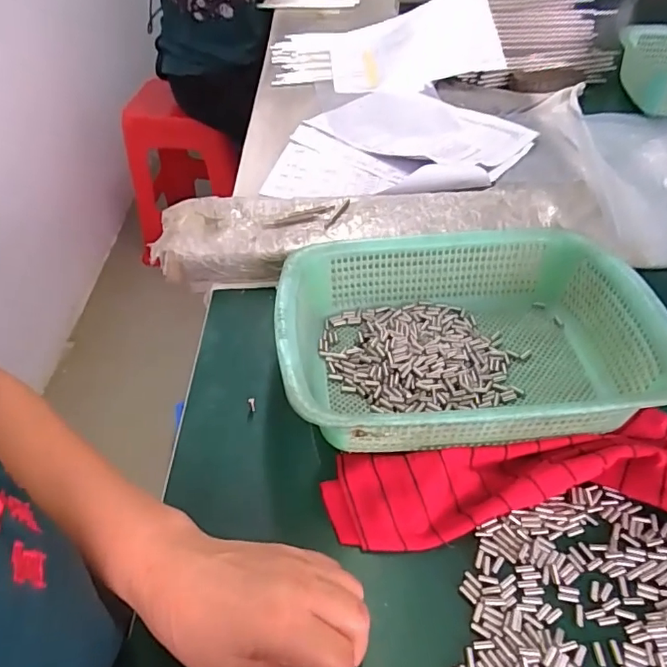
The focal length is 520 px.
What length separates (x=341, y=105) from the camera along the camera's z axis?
0.86 metres

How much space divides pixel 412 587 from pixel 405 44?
3.072 feet

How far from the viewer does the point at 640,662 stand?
0.30 meters

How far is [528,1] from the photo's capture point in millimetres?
1017

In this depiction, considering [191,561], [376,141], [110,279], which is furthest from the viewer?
[110,279]

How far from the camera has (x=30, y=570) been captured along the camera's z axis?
19.8cm

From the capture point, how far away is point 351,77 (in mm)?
969

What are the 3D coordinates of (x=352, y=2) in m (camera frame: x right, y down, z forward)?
(0.045, -0.786, 1.287)

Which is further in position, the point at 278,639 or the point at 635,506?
the point at 635,506

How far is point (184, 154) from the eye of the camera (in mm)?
1713

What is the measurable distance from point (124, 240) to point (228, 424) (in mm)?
1526

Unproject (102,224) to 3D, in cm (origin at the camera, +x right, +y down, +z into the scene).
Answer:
(-73.6, -34.3, 166.3)

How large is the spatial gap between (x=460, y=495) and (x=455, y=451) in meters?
0.03

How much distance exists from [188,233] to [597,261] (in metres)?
0.40

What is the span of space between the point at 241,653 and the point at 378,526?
13.4 centimetres

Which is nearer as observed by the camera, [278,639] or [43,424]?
[278,639]

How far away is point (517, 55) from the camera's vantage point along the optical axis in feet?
3.18

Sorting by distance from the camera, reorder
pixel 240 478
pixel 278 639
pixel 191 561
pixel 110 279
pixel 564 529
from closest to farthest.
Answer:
1. pixel 278 639
2. pixel 191 561
3. pixel 564 529
4. pixel 240 478
5. pixel 110 279

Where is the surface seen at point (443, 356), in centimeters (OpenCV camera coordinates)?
(9.9, 2.1, 46.3)

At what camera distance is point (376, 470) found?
384 millimetres

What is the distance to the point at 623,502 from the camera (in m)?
0.38

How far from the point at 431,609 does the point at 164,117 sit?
54.71 inches
